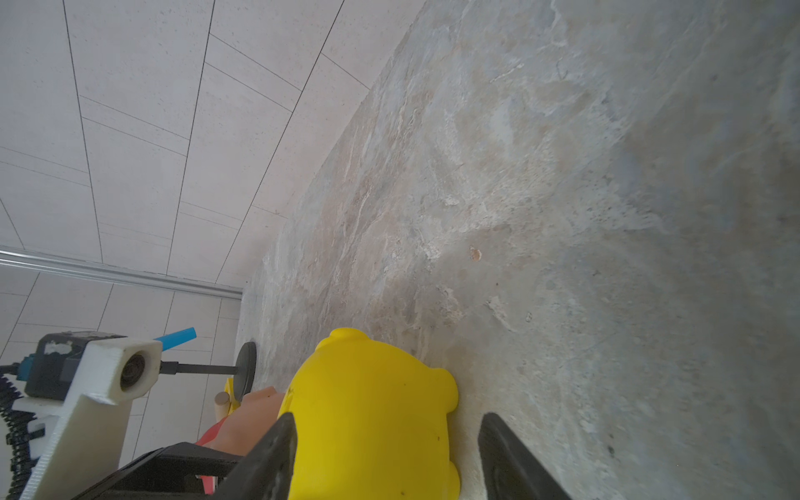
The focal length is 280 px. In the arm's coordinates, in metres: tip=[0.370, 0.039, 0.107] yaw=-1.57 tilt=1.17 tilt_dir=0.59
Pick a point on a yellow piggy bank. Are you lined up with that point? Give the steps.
Yellow piggy bank: pixel (373, 384)
Spot straight below the gripper: (532, 416)
Error right in the image ≈ -0.051 m
Error up in the image ≈ 0.014 m
Image right, in the arm's axes = (cos(yaw), sin(yaw)) = (cos(-1.57), sin(-1.57)) = (0.001, -1.000)
Image up, in the arm's axes = (-sin(yaw), cos(yaw)) = (1.000, 0.001)
Move = error right × image right + error up × image up = -0.051 × (0.001, -1.000) + 0.014 × (1.000, 0.001) = (0.014, 0.051) m
New position = tip + move = (0.370, 0.039) + (0.014, 0.051) = (0.384, 0.090) m
Distance to move = √(0.014² + 0.051²) = 0.053 m
Lined up (within 0.02 m)? 0.053 ≥ 0.02, so no
